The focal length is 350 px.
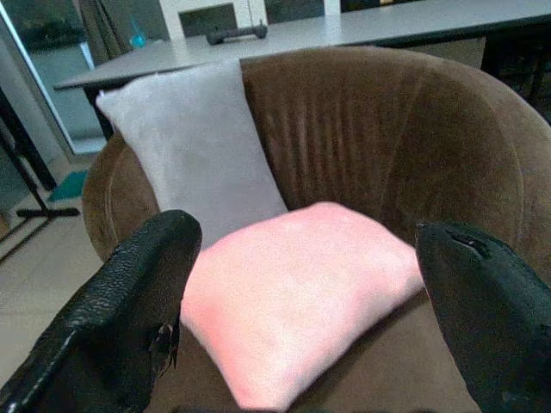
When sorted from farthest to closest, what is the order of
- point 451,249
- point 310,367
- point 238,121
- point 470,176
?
1. point 238,121
2. point 470,176
3. point 310,367
4. point 451,249

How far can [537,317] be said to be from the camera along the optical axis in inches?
2.48

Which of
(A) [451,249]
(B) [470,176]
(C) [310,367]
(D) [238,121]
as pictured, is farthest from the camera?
(D) [238,121]

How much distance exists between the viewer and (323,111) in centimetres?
75.0

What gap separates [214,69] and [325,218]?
1.196ft

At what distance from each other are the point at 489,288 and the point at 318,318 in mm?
418

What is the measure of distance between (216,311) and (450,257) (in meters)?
0.425

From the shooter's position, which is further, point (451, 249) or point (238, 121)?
point (238, 121)

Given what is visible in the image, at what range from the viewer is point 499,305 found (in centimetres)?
6.8

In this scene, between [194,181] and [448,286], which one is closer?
[448,286]

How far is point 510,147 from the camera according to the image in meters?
0.519

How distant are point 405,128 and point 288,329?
0.434 m

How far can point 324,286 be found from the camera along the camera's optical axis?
0.505 m

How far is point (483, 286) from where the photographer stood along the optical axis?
72 mm

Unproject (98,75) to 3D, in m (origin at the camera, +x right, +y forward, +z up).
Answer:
(-0.507, 1.001, 0.367)

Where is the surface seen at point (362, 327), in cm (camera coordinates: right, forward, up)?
(12.0, 49.9, -17.3)

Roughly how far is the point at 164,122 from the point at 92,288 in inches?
24.26

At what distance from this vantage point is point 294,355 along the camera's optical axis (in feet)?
1.385

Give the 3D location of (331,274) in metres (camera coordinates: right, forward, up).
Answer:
(0.080, 0.525, -0.103)

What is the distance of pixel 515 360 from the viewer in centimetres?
6.4

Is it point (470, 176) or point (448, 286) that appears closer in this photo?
point (448, 286)

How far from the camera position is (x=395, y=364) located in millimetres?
508

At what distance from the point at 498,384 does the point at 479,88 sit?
2.117 ft
